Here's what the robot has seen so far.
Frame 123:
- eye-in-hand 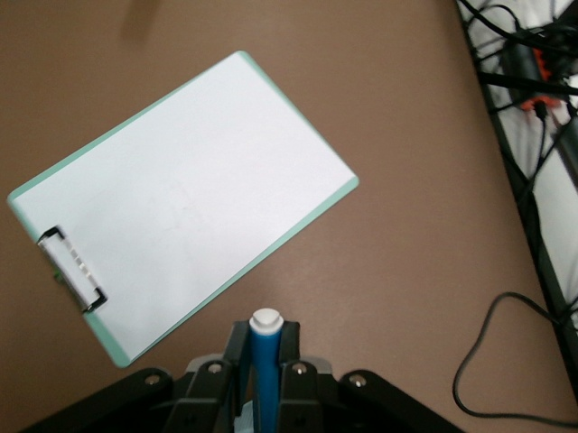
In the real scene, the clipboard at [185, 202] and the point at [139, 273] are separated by 9cm, point to point.
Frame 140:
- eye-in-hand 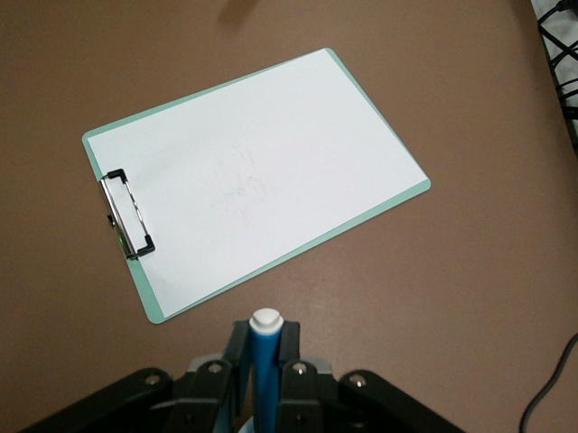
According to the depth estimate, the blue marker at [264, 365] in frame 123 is 16cm from the camera.
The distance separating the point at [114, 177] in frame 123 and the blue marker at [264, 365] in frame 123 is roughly 30cm.
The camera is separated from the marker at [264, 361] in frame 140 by 15cm.
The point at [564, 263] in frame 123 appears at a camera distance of 39cm.
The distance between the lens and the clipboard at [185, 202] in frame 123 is 37cm.
